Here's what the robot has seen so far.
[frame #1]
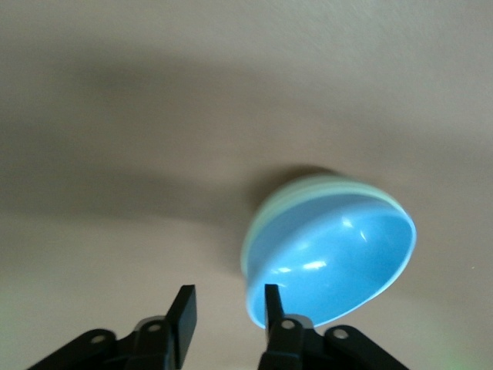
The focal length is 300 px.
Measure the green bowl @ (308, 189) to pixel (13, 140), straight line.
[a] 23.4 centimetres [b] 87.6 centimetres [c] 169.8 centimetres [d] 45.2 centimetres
a
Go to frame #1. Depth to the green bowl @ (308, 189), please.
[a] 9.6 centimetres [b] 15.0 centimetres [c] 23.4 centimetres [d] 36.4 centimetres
c
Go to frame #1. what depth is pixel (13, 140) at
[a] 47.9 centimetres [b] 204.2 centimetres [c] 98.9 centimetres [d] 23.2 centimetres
d
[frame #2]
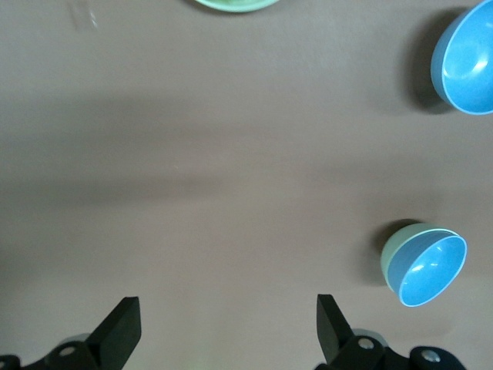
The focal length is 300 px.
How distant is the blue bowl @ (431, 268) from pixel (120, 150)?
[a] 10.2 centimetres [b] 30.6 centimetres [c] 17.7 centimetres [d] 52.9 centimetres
d
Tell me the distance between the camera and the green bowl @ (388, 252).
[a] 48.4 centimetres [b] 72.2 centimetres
a
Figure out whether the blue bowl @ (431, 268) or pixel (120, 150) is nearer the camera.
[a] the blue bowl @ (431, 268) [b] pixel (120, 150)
b
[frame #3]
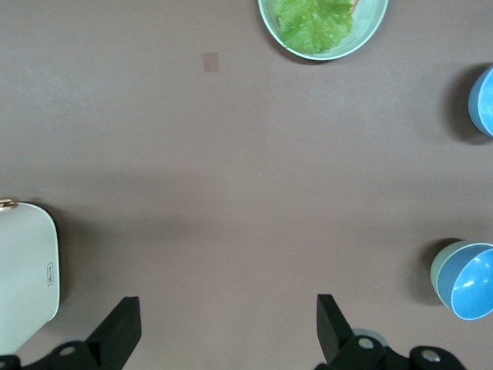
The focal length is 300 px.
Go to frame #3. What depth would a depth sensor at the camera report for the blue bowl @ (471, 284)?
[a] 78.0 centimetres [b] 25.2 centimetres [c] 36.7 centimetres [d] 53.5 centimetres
d
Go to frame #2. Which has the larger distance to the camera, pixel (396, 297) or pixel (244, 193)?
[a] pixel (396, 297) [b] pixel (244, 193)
a
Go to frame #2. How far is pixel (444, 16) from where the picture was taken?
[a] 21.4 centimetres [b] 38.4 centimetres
b
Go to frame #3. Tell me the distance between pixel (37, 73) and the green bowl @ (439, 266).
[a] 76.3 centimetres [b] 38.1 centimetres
a
